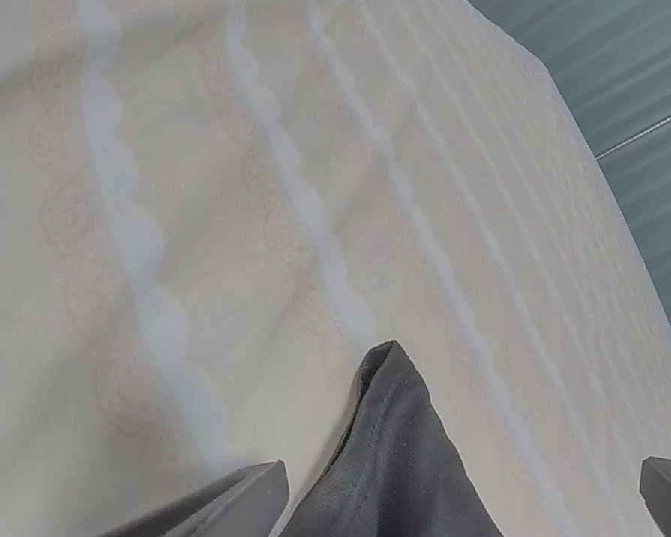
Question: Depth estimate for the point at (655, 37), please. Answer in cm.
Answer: around 85.6 cm

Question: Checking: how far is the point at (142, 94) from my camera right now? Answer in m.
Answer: around 0.150 m

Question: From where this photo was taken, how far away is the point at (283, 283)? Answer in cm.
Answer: around 15.8 cm

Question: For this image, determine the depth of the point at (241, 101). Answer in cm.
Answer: around 18.0 cm

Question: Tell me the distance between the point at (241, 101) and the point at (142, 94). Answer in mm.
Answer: around 47 mm

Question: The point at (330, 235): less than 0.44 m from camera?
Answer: yes

